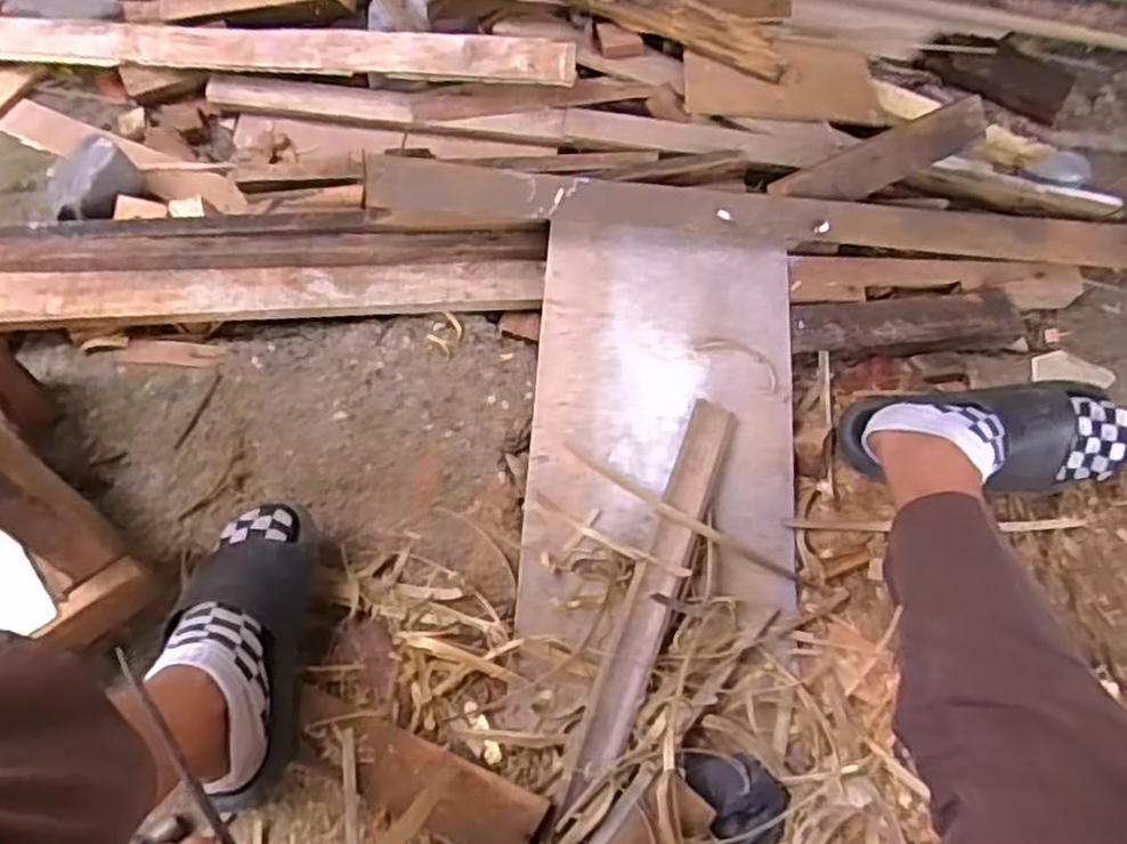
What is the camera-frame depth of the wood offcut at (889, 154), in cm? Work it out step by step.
Edges: (769, 193), (981, 100)
Real size across the view ≈ 28.2 cm
Size in pixels = √((981 - 769)² + (193 - 100)²) = 232 px
Focal length ≈ 810 px
Depth = focal length · real size / size in pixels = 810 · 28.2 / 232 = 98.5 cm
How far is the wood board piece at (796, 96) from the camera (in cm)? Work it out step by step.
Edges: (683, 73), (873, 85)
Real size across the view ≈ 26.5 cm
Size in pixels = √((873 - 683)² + (85 - 73)²) = 190 px
Depth = focal length · real size / size in pixels = 810 · 26.5 / 190 = 113.0 cm
